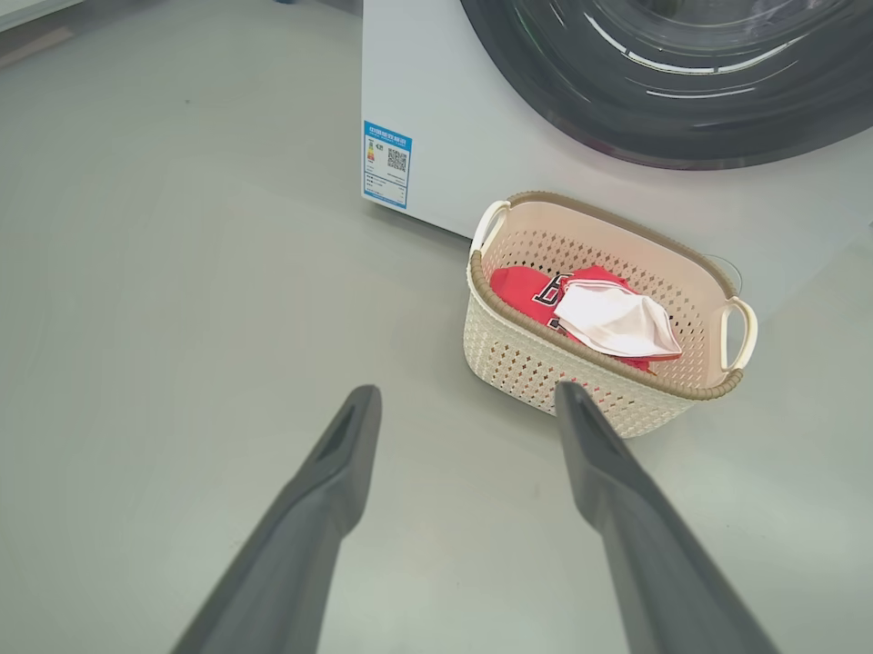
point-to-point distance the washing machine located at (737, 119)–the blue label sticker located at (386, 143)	37.3 cm
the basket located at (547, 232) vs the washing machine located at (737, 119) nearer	the washing machine
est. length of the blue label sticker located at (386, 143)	9.4 cm
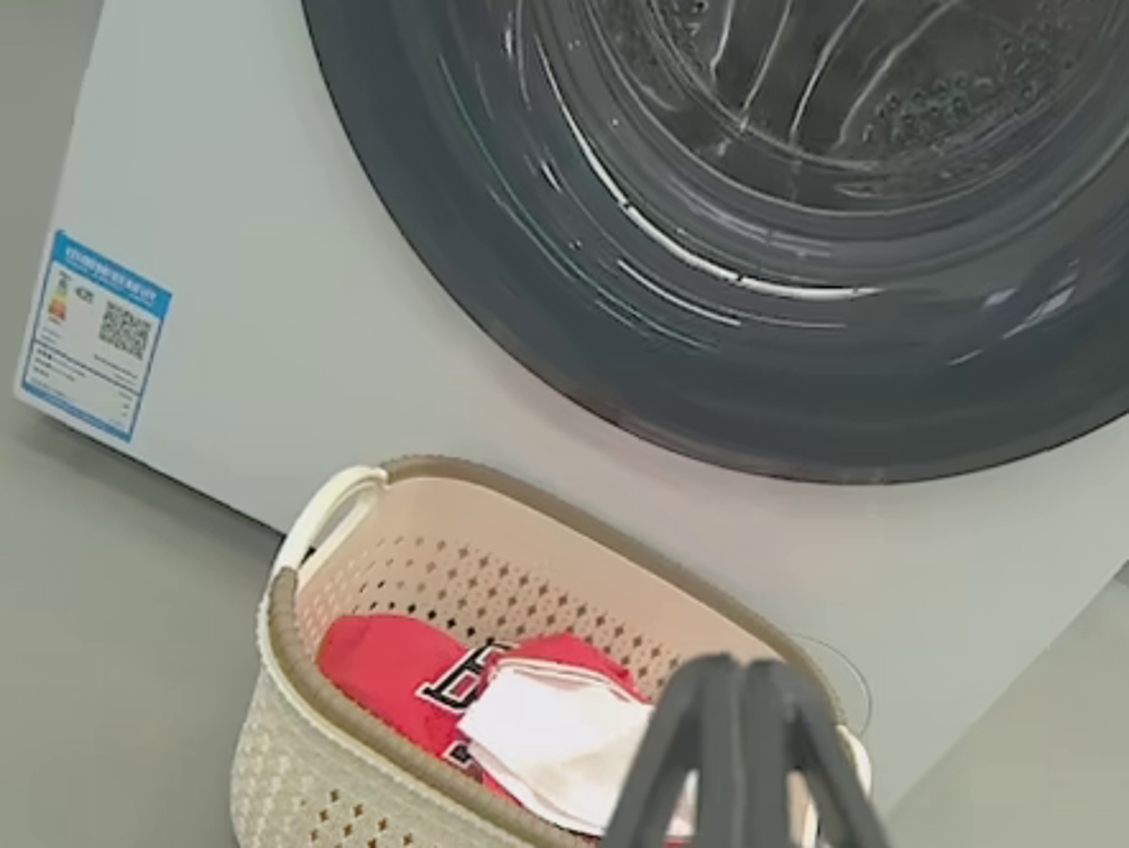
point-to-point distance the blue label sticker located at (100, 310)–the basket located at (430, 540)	20.5 cm
